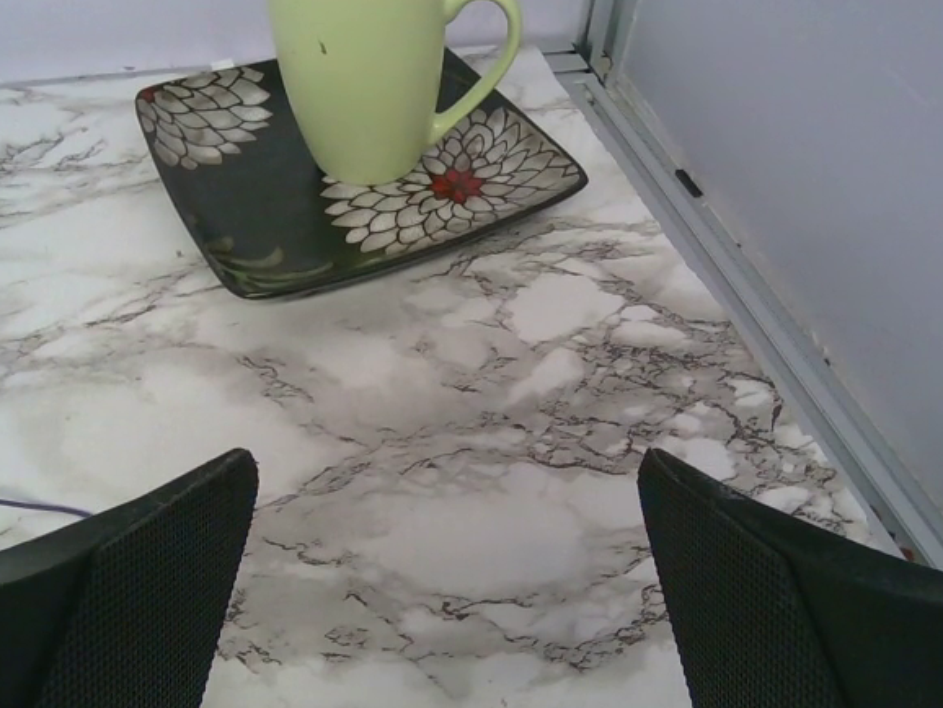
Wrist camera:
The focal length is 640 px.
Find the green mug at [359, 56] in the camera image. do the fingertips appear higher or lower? Lower.
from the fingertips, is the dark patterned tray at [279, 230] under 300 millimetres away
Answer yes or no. Yes.
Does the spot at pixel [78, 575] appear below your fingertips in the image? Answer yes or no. Yes.
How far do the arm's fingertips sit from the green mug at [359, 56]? Around 210 millimetres.
